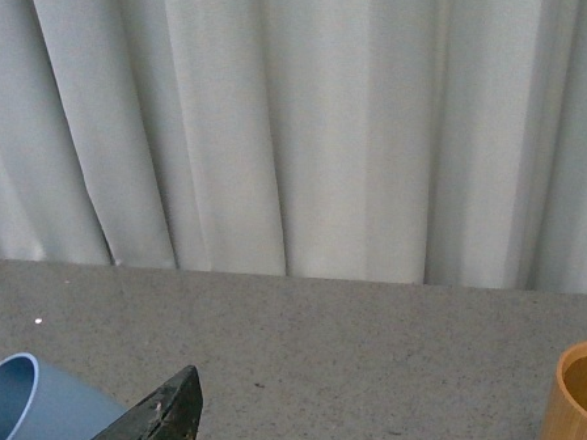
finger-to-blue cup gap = 27.6cm
